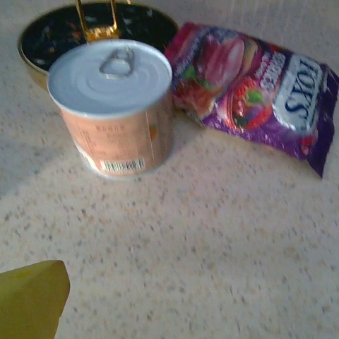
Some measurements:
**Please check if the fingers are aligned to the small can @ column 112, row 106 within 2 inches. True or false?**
False.

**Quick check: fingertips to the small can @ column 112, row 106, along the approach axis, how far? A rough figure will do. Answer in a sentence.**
The approach depth from the fingertips to the small can @ column 112, row 106 is about 3 inches.

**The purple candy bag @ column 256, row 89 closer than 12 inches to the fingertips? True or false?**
True.

